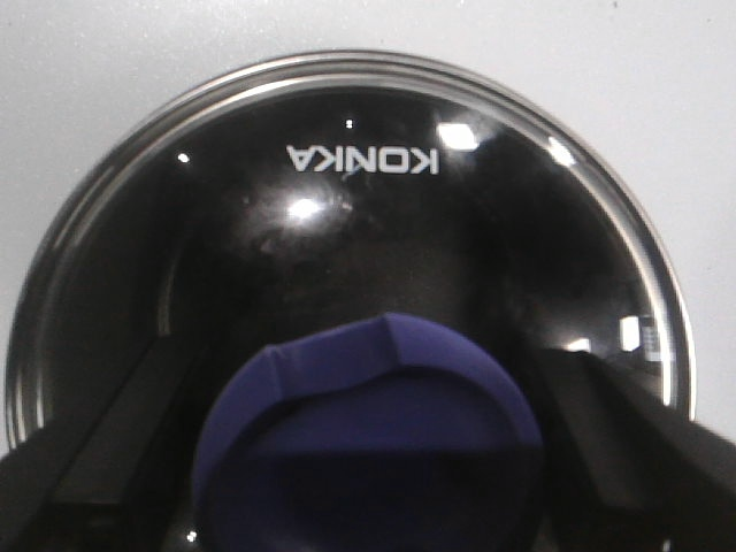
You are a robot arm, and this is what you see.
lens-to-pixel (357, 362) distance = 9.0 cm
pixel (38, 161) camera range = 22.4 cm
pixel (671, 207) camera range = 23.8 cm
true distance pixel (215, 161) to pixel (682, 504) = 11.8 cm
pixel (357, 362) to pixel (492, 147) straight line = 7.6 cm
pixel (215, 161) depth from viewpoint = 14.2 cm
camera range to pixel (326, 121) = 13.9 cm
